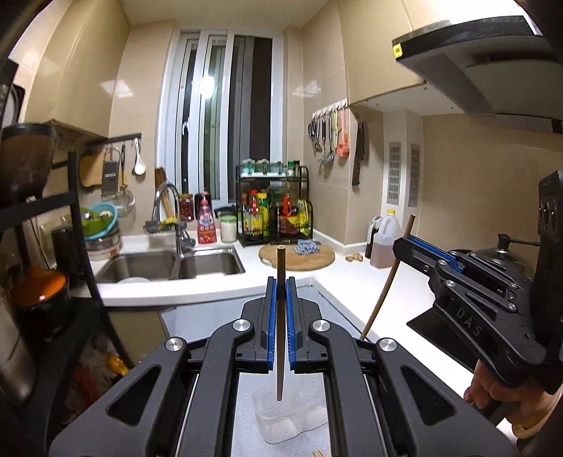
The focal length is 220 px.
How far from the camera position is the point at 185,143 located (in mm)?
1131

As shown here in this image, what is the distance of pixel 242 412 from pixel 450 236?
0.994m

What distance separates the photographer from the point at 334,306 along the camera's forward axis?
2.148 feet

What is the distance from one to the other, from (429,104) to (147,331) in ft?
4.577

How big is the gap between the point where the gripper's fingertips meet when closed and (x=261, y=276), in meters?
0.680

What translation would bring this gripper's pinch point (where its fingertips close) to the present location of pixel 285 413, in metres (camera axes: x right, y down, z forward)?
(0.006, 0.316, 0.168)

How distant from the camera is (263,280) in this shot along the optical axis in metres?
0.771

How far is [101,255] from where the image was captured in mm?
798

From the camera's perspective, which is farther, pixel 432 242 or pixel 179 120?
pixel 179 120

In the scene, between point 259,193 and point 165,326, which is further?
point 259,193

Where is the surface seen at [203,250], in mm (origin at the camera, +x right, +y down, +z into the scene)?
(-406, 114, 1067)

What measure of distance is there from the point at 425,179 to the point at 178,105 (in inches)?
56.23

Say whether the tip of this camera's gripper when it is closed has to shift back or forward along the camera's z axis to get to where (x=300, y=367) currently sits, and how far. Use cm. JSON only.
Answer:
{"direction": "back", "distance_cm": 7.4}

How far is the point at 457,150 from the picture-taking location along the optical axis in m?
0.655

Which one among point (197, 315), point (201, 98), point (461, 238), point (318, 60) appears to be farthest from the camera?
point (201, 98)

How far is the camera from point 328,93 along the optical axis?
92.1 centimetres

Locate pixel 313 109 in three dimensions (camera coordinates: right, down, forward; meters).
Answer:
(0.178, -0.677, 1.087)

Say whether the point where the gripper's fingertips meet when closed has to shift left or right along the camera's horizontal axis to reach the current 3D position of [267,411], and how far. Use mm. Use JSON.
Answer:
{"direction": "left", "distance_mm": 27}

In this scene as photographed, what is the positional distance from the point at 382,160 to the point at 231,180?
0.855m

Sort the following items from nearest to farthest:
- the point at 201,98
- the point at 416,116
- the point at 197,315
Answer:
1. the point at 197,315
2. the point at 416,116
3. the point at 201,98

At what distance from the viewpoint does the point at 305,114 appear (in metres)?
1.180

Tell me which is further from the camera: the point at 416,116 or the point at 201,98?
the point at 201,98

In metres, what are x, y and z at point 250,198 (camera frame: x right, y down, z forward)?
(-0.162, -0.155, 1.108)

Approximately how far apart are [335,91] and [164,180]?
1.032m

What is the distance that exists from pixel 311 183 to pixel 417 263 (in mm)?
1094

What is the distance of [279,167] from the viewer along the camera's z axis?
1.124 meters

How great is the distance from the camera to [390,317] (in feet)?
1.709
